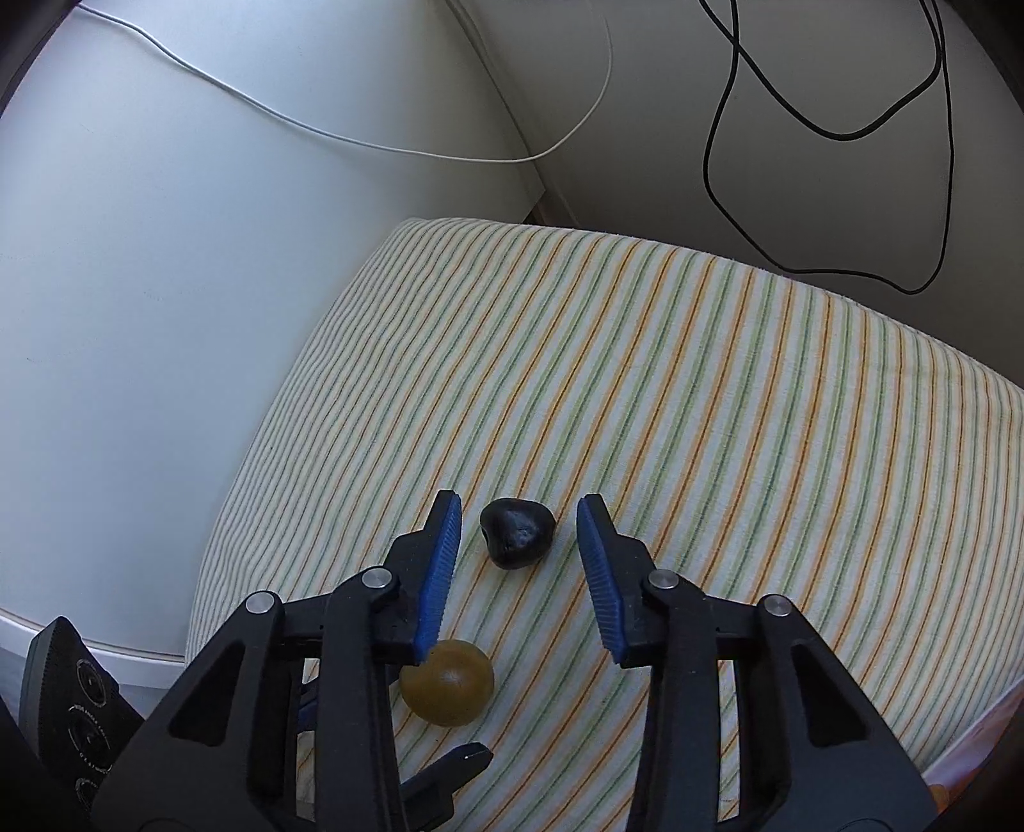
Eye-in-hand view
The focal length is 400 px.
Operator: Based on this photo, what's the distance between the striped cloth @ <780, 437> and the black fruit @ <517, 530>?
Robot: Estimated: 3.7 inches.
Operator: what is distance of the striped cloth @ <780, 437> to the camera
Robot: Around 4.3 inches.
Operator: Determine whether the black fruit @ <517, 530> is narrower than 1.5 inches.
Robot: yes
